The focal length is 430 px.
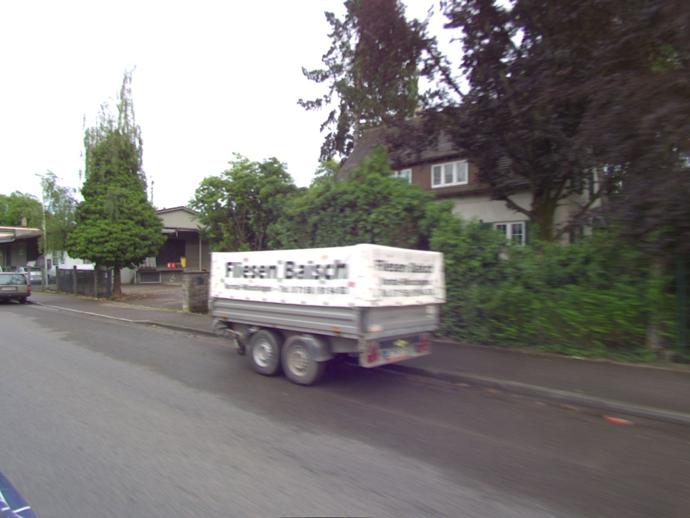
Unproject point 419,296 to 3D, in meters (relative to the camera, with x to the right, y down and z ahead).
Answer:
(0.98, 0.48, 5.67)

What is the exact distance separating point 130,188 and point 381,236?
15.9 meters

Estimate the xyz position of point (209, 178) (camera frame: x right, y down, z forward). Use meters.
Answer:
(-4.77, -2.78, 14.99)

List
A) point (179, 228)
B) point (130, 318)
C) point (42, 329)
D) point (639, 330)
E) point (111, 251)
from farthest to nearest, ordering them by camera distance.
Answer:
point (179, 228), point (111, 251), point (130, 318), point (42, 329), point (639, 330)

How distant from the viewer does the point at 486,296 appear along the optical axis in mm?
7864

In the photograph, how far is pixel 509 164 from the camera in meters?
13.0

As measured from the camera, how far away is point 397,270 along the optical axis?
17.5 feet

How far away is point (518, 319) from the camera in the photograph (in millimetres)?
7750

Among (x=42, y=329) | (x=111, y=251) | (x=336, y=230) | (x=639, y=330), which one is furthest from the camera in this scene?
(x=111, y=251)

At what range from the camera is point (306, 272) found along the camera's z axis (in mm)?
5503

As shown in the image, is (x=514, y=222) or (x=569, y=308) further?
(x=514, y=222)

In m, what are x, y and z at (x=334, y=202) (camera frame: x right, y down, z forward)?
(-0.23, -1.25, 9.84)

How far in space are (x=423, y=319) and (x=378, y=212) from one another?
4.07m

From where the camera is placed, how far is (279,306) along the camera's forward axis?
231 inches

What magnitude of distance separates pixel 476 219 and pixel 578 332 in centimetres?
258

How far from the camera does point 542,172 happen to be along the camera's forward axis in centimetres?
1217

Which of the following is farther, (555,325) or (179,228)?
(179,228)

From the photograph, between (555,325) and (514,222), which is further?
(514,222)

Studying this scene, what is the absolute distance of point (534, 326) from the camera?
742cm

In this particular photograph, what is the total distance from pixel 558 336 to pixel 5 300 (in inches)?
856

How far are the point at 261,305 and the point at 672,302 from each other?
5.88 meters

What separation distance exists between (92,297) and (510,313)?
2075 cm

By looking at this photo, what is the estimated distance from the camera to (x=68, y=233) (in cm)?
1907
